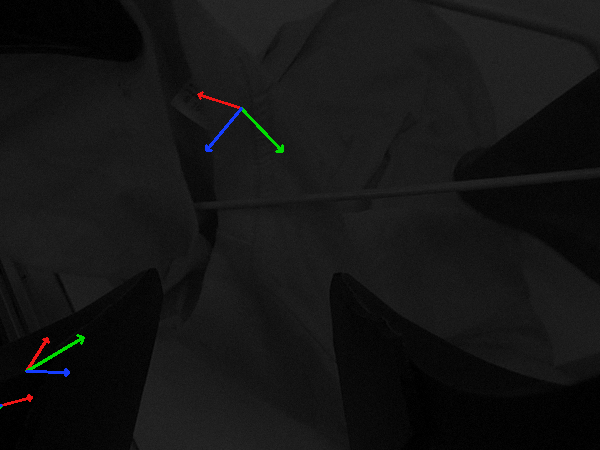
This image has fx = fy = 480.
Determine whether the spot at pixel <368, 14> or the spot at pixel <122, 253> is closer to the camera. the spot at pixel <122, 253>
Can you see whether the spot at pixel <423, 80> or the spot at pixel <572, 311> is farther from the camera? the spot at pixel <423, 80>
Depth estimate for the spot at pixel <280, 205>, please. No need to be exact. 22 centimeters
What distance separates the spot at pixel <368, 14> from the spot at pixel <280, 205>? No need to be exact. 36 centimeters
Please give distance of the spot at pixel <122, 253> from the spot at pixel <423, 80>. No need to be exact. 33 centimeters
